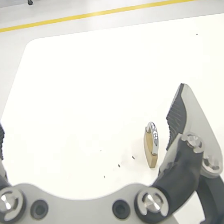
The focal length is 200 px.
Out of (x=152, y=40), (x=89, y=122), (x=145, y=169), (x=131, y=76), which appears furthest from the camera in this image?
(x=152, y=40)

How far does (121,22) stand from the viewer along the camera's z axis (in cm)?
182.3

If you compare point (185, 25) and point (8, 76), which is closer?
point (185, 25)

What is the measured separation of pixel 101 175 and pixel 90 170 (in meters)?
0.02

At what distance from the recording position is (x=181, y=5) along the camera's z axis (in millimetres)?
1913

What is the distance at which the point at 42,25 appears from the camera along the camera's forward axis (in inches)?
74.82

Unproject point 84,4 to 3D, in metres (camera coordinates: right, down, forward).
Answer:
(-0.314, -1.257, 2.105)

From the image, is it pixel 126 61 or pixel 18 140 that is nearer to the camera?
pixel 18 140

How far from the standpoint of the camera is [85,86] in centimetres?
37.1

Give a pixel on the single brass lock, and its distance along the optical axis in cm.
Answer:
[150,145], 26.4 cm

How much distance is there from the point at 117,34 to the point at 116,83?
0.16 meters

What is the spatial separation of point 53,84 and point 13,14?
2354mm

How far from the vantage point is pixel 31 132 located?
323mm

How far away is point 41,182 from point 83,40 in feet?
1.07

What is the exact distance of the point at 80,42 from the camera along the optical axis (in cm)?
45.0

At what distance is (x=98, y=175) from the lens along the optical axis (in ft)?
0.93

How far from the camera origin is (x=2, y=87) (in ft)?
4.60

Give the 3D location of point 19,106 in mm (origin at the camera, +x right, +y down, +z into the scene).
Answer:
(-176, -9, 354)
